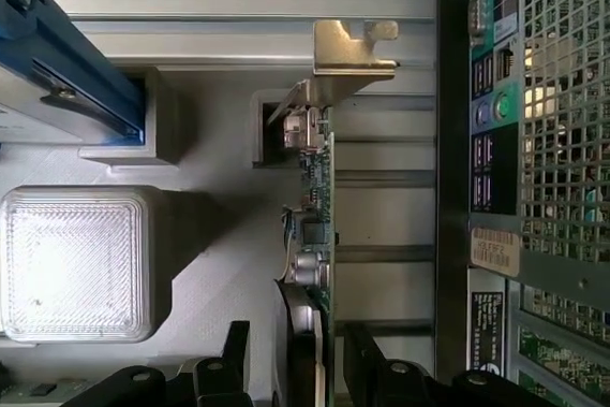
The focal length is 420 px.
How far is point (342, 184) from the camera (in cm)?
22.1
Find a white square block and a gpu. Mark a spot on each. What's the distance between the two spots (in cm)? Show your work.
White square block: pixel (75, 262), depth ≈ 7.5 cm
Gpu: pixel (317, 215), depth ≈ 14.9 cm
Difference across the image ≈ 5.3 cm
Depth difference = 14.9 − 7.5 = 7.4 cm
Distance = √(difference across the image² + depth difference²) = √(5.3² + 7.4²) = 9.1 cm
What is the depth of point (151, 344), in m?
0.218
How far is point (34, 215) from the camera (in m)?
0.075
